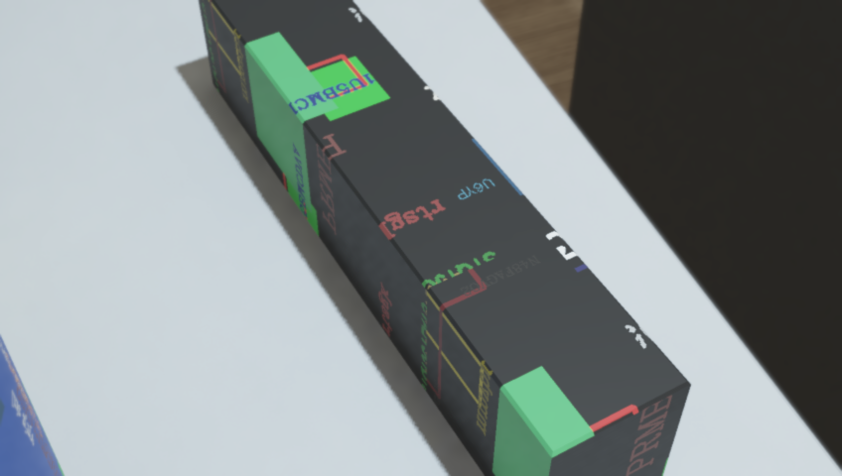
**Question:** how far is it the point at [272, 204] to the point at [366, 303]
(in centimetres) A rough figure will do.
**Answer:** Looks like 5 centimetres.

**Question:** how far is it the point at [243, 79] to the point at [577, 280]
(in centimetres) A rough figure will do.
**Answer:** Looks like 13 centimetres.

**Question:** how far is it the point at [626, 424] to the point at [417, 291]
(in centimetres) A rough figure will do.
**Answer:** Looks like 6 centimetres.

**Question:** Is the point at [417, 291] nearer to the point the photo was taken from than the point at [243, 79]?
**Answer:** Yep

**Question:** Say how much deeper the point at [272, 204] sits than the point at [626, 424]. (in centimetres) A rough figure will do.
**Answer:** Approximately 10 centimetres.

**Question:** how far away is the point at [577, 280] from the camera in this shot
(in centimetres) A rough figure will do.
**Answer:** 27 centimetres or so.

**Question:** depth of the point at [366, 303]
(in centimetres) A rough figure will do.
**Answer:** Somewhere near 32 centimetres.

